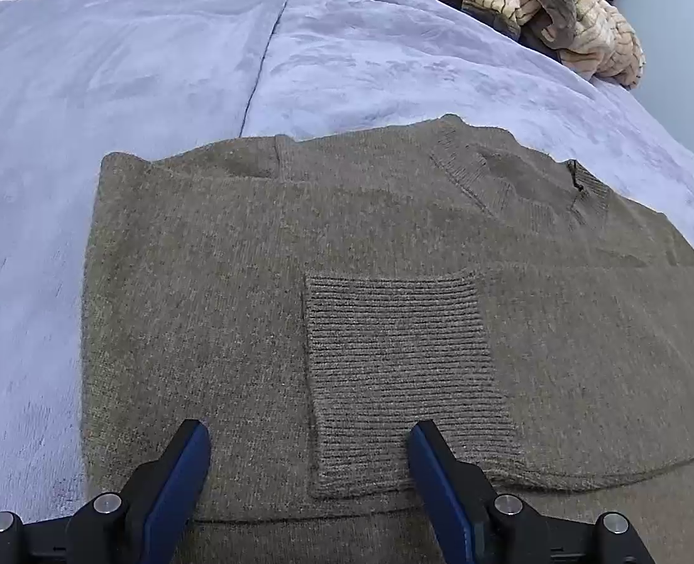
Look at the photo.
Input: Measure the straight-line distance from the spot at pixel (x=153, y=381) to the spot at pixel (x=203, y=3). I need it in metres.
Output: That's roughly 0.463 m.
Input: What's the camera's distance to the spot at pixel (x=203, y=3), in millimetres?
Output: Its depth is about 360 mm.
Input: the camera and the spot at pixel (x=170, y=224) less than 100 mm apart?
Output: No
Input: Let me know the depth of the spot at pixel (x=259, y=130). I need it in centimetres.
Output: It's about 22.4 cm away.
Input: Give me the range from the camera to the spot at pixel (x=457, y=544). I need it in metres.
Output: It's 0.067 m away.
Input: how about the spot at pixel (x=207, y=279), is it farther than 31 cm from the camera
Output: No
